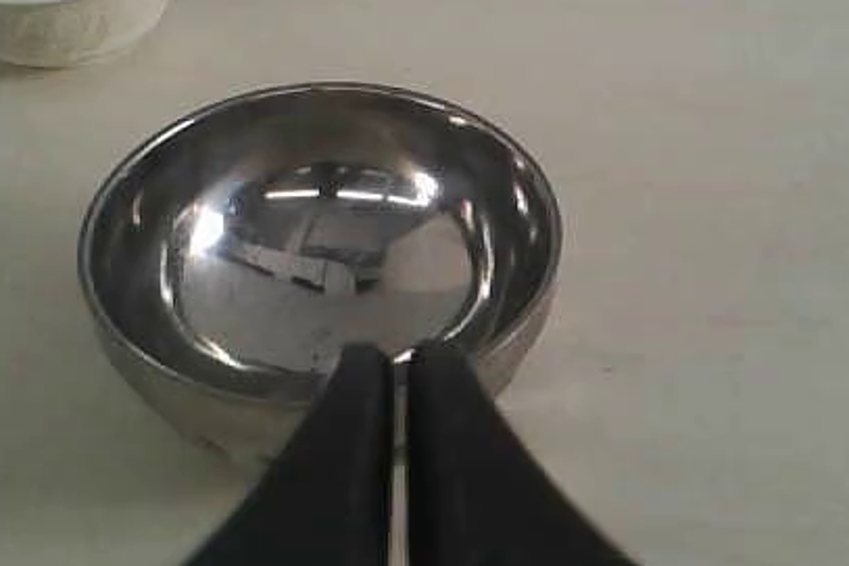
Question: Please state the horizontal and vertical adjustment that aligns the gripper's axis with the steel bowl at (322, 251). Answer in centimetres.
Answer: Move the gripper 2.6 centimetres left and 8.6 centimetres down.

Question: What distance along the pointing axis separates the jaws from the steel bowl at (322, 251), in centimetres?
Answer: About 21.2 centimetres, forward only.

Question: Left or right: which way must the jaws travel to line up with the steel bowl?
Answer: Left for the steel bowl.

